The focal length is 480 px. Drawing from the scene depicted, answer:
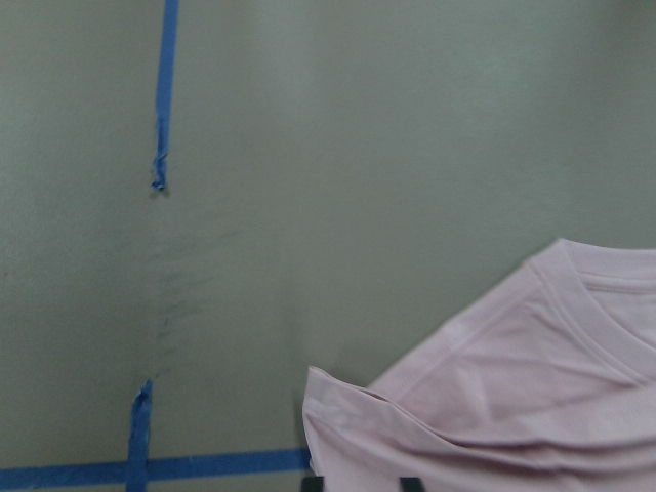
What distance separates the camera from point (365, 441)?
0.230 m

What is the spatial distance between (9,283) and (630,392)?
332mm

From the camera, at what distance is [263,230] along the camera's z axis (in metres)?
0.271

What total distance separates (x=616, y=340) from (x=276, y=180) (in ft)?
0.662

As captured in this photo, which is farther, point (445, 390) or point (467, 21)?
point (467, 21)

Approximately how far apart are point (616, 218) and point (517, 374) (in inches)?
4.26

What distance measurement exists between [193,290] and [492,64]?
0.232 m

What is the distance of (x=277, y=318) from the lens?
253 millimetres

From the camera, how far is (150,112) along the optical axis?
30.0cm

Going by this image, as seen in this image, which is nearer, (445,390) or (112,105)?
(445,390)

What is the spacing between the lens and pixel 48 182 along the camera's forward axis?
0.936 feet

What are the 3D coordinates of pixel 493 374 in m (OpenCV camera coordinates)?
(0.082, 0.063, 0.238)

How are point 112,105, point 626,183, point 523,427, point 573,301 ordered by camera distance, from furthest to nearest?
point 112,105, point 626,183, point 573,301, point 523,427

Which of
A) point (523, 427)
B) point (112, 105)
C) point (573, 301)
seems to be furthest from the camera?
point (112, 105)

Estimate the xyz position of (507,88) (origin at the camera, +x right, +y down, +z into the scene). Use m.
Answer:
(0.112, -0.100, 0.299)

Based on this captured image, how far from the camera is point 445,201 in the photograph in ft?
0.898

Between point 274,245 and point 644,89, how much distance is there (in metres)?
0.250

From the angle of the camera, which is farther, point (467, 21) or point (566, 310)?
point (467, 21)

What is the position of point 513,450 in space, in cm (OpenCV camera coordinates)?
(8.8, 9.6, 22.6)

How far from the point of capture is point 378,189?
278mm

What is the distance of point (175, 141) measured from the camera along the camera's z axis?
0.292 meters

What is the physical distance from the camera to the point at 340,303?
25.5cm

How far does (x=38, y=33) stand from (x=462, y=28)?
288 millimetres
